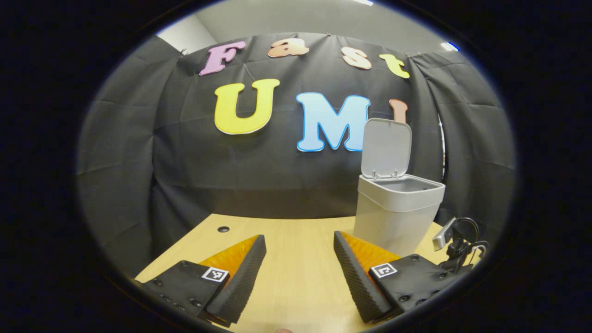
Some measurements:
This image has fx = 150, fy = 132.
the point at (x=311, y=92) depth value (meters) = 0.648
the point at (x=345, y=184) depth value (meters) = 0.743
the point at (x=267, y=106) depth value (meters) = 0.646
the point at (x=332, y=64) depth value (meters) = 0.633
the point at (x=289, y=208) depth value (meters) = 0.741
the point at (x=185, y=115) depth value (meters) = 0.602
